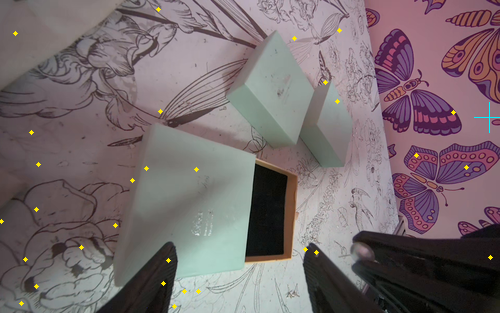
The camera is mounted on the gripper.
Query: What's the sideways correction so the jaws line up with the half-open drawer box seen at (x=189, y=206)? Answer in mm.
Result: 37 left
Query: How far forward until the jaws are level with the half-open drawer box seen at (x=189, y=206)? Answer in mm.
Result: 32
